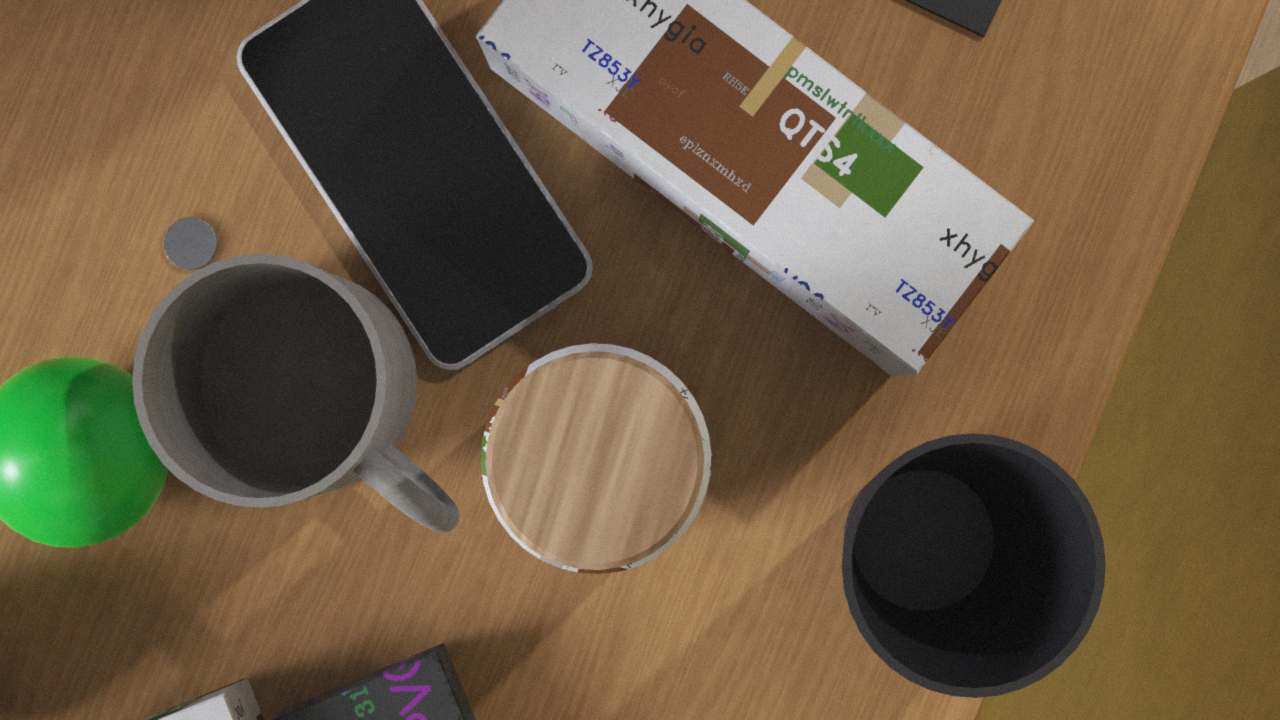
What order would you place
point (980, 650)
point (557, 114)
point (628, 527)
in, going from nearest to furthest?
point (628, 527) < point (980, 650) < point (557, 114)

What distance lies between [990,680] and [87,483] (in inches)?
11.93

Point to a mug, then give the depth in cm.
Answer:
(281, 388), 71.1 cm

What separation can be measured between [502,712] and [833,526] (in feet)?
0.456

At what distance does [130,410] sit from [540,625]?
16.6 centimetres

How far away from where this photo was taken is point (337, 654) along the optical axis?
0.714 meters

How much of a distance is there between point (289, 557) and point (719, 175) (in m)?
0.214

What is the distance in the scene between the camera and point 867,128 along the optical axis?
65.0cm

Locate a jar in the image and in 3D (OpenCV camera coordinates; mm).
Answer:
[596,458], at (-13, 29, 570)

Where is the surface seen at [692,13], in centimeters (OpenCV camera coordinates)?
(1.8, -11.6, 65.1)

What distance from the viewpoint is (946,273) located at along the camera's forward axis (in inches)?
25.56

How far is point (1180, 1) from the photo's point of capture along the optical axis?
2.357 feet

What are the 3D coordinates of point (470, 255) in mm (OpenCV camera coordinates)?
(-62, -38, 708)

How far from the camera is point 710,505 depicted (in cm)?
71.5

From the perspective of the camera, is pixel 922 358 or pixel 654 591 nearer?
pixel 922 358

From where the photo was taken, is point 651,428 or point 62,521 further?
point 62,521

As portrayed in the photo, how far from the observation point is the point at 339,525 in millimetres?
715

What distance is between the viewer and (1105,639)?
4.219ft

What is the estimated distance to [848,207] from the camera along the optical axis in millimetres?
650
